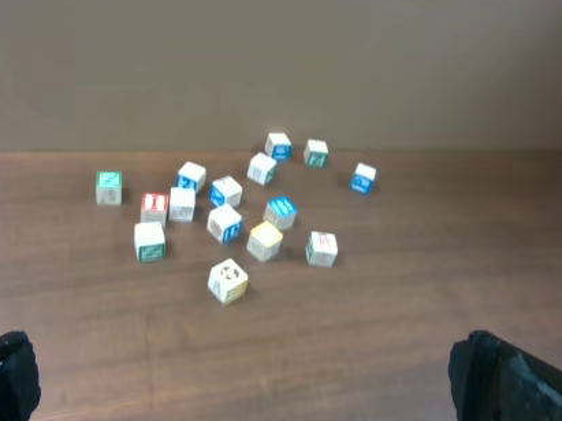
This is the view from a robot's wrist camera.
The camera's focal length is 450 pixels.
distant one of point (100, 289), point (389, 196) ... point (389, 196)
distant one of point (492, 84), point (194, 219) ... point (492, 84)
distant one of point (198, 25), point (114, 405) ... point (198, 25)
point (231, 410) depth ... 0.402 metres
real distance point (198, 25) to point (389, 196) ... 0.378 metres
